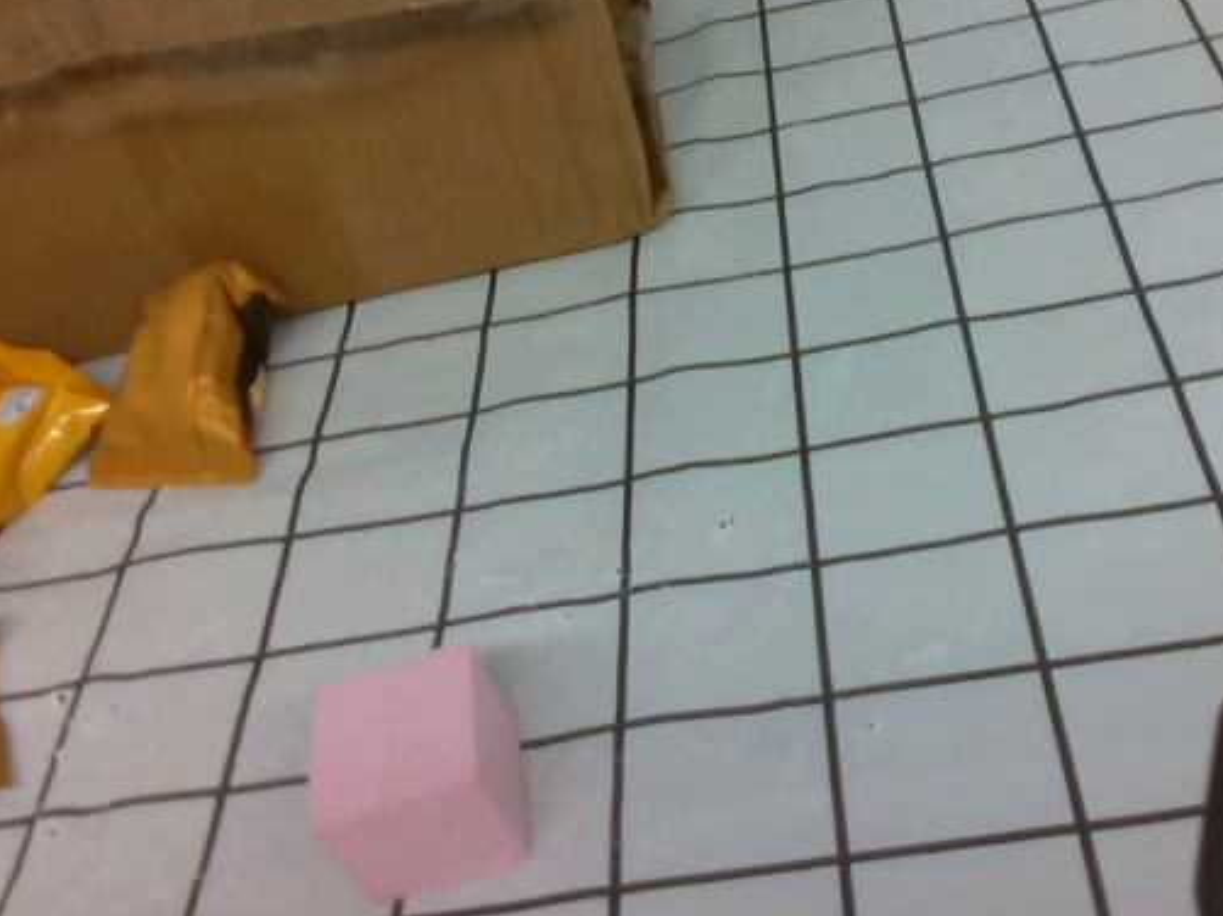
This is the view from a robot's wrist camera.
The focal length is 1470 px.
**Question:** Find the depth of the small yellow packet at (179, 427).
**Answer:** 0.43 meters

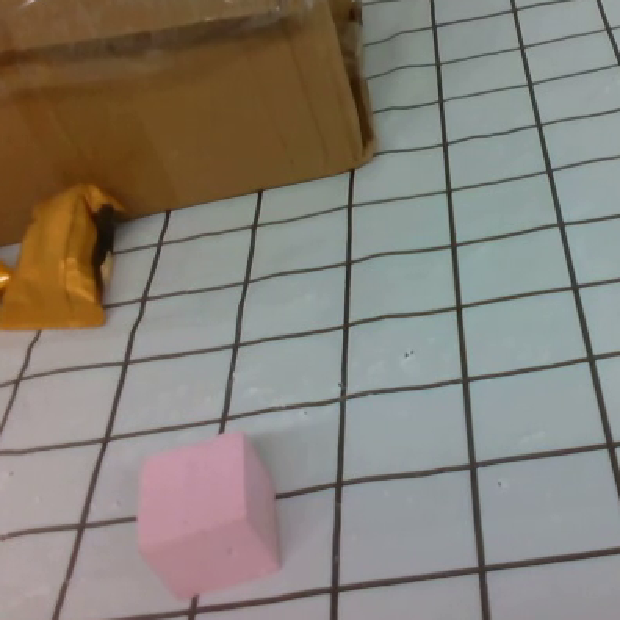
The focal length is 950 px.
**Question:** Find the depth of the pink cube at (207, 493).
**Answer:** 0.33 meters

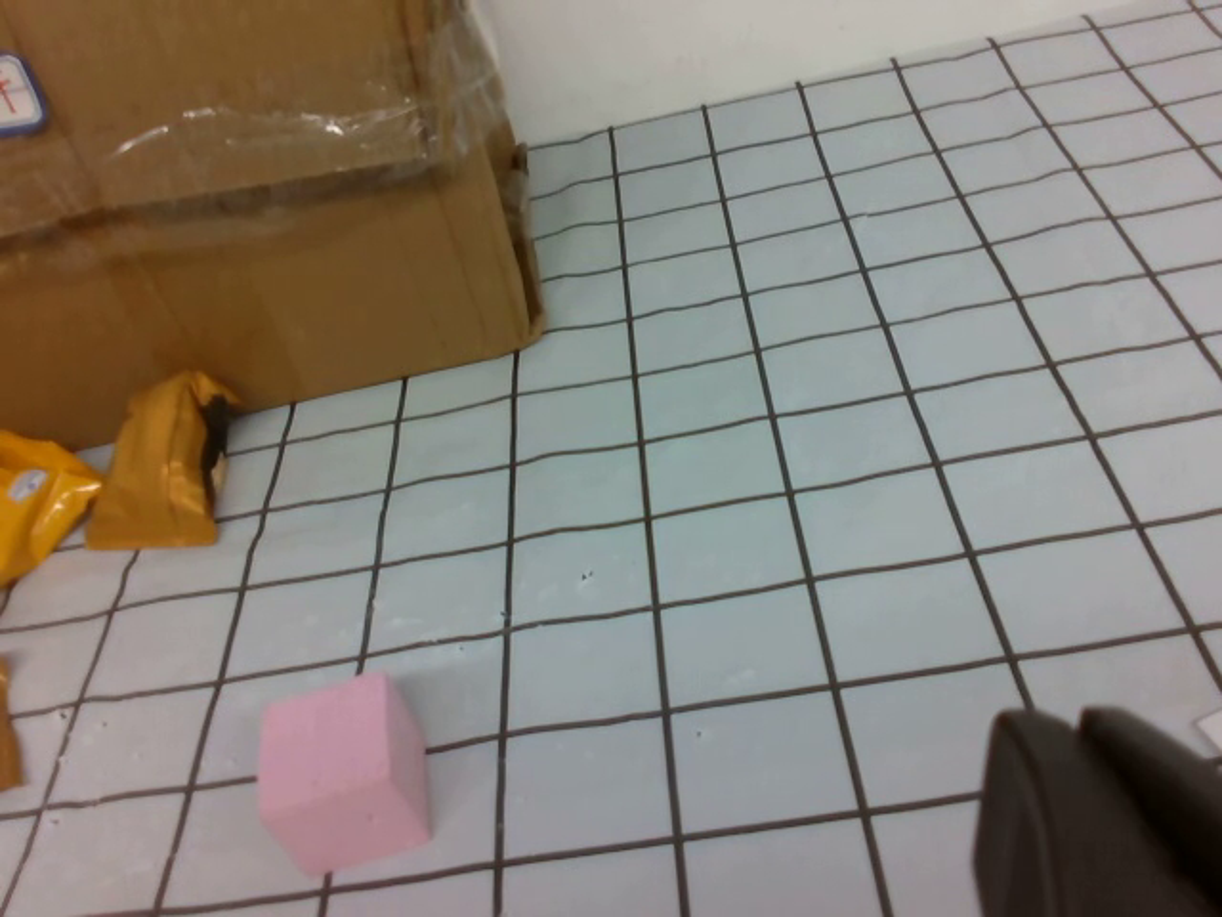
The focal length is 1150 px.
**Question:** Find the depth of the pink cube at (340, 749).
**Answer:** 0.33 meters

